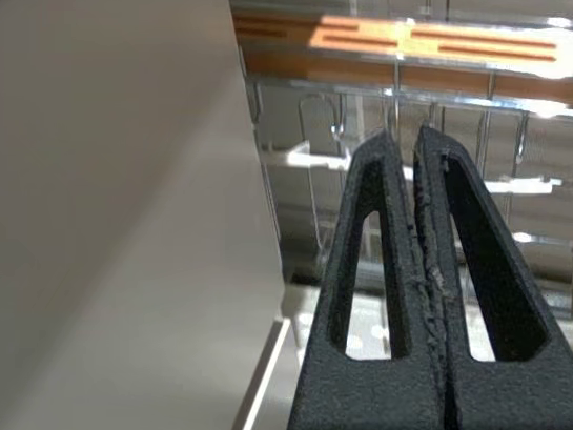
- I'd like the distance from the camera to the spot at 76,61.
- about 23.7 centimetres
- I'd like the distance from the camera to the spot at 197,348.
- about 38.6 centimetres
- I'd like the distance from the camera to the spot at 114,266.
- about 28.6 centimetres
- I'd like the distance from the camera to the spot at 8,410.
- about 23.9 centimetres
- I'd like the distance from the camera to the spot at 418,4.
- about 68.1 centimetres
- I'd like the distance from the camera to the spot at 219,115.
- about 36.3 centimetres
